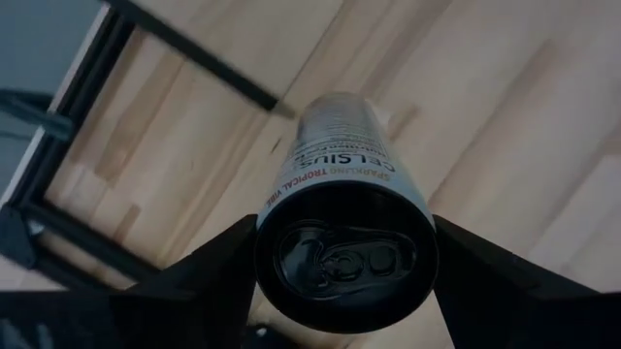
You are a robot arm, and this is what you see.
The can — depth, in cm?
8.8
